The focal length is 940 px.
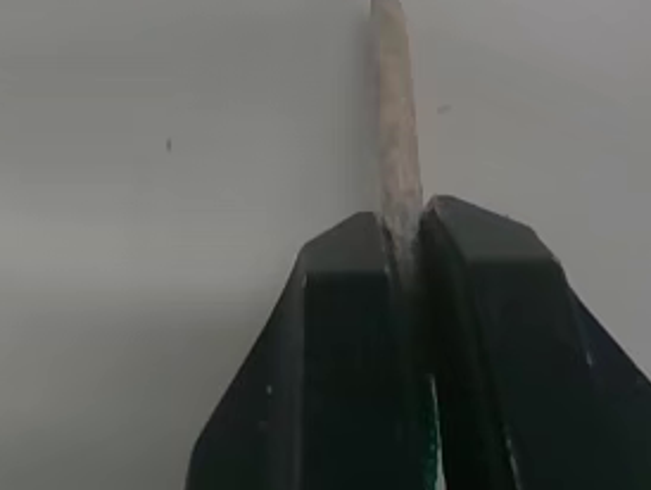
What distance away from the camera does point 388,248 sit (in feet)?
0.276

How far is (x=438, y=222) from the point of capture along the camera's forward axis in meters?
0.090

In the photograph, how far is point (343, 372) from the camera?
2.66 inches

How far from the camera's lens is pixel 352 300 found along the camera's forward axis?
75mm

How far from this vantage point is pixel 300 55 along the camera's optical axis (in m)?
0.127

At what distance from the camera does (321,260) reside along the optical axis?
0.265ft

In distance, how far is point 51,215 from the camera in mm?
120

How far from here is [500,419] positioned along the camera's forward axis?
6.4cm

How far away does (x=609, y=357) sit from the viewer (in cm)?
7.0

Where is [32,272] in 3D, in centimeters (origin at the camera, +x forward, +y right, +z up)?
(11.8, -3.7, -0.3)
